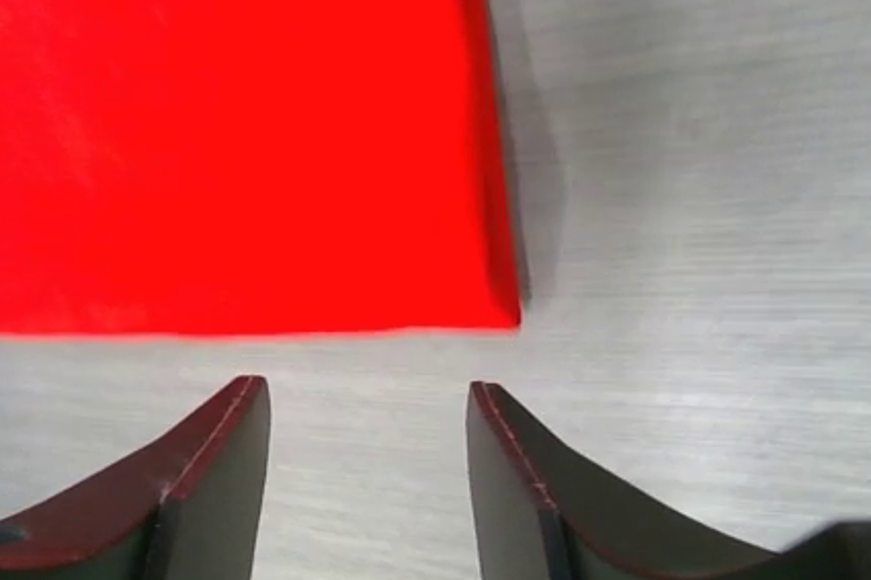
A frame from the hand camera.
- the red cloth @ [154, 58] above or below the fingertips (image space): above
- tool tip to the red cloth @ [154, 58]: 0.12 meters
